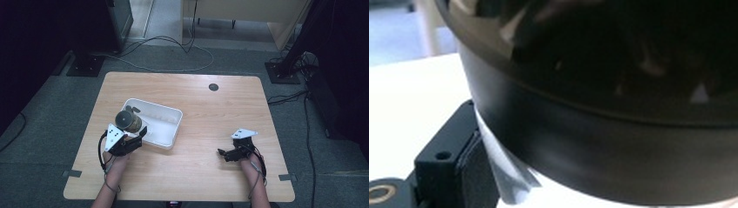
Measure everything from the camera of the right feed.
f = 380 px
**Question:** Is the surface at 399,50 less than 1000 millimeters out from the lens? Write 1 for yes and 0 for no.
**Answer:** 0

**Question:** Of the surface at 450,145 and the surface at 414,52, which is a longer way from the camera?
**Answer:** the surface at 414,52

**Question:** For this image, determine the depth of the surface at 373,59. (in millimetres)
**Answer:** 2098 millimeters

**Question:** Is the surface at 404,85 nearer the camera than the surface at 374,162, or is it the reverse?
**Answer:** the surface at 374,162

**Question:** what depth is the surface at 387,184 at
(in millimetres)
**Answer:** 72 millimeters

